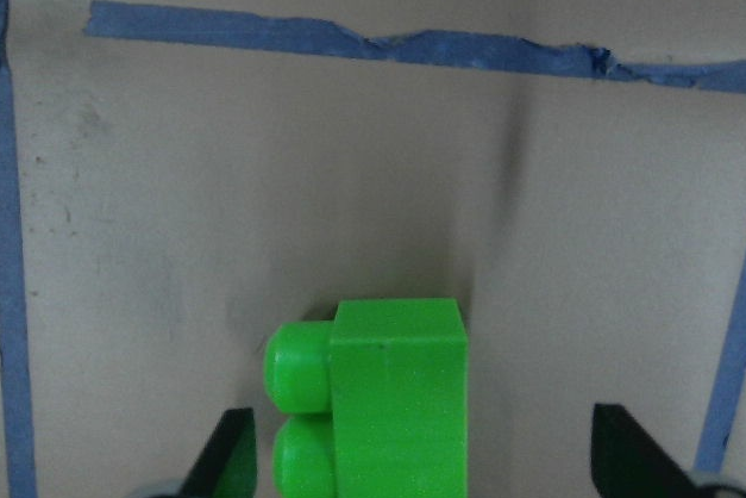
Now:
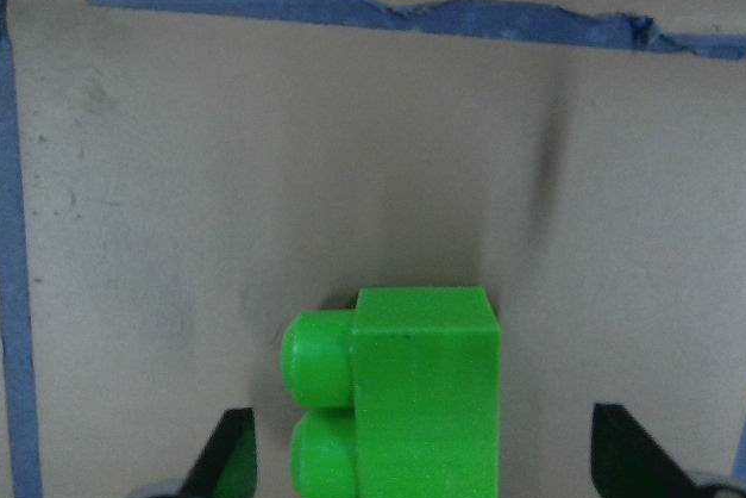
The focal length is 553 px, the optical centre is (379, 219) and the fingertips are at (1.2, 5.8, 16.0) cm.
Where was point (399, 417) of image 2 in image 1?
[373, 421]
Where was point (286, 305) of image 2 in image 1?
[269, 315]
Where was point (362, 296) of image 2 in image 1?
[341, 307]
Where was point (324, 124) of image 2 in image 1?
[305, 146]
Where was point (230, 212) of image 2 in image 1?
[217, 229]
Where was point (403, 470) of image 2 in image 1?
[379, 471]
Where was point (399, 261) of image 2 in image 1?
[375, 274]
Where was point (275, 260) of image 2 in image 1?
[259, 273]
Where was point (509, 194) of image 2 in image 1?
[478, 212]
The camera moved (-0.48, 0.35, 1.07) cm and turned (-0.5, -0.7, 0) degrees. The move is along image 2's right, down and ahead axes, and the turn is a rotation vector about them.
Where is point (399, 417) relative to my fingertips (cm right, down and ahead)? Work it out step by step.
Same point in image 1: (373, 421)
Lens distortion: small
Without the rotation = (373, 421) rotated by (0.5, 0.7, 0) degrees = (380, 416)
Parallax in x = 380 − 399 = -19 px
Pixels from centre = 380 − 379 = 1 px
Depth = (focal length × move right − pixels from centre × move ahead) / parallax = (553 × (-0.48) − 1 × 1.07) / (-19) = (-265.44 − 1.07) / (-19) = -266.51 / (-19) = 14.0 cm
Right of the camera = (x − centre x) × depth / focal length = (399 − 379) × 14.0 / 553 = 0.5 cm
Down from the camera = (y − centre y) × depth / focal length = (417 − 219) × 14.0 / 553 = 5.0 cm
Offset = (right, down, depth) − fingertips = (0.5, 5.0, 14.0) − (1.2, 5.8, 16.0) = (-0.7, -0.8, -2.0) cm
Would closing now pinch that exact spot? yes
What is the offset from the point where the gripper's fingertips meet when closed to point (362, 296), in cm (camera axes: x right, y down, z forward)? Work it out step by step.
Same point in image 1: (341, 307)
Lens distortion: small
Without the rotation = (341, 307) rotated by (0.5, 0.7, 0) degrees = (348, 302)
Parallax in x = 348 − 362 = -14 px
Pixels from centre = 348 − 379 = -31 px
Depth = (focal length × move right − pixels from centre × move ahead) / parallax = (553 × (-0.48) − (-31) × 1.07) / (-14) = (-265.44 − (-33.17)) / (-14) = -232.27 / (-14) = 16.6 cm
Right of the camera = (x − centre x) × depth / focal length = (362 − 379) × 16.6 / 553 = -0.5 cm
Down from the camera = (y − centre y) × depth / focal length = (296 − 219) × 16.6 / 553 = 2.3 cm
Offset = (right, down, depth) − fingertips = (-0.5, 2.3, 16.6) − (1.2, 5.8, 16.0) = (-1.7, -3.5, 0.6) cm
Would closing now pinch that exact spot? no
